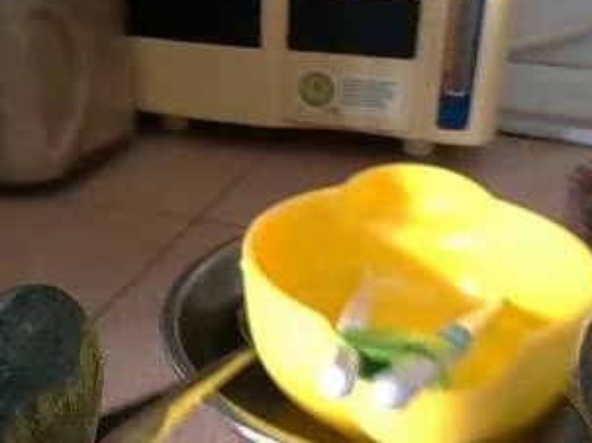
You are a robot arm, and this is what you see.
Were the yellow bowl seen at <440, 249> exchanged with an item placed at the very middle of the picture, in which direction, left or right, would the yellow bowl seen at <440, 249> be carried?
left
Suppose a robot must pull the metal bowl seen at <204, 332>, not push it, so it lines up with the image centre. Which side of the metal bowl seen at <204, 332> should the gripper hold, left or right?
right
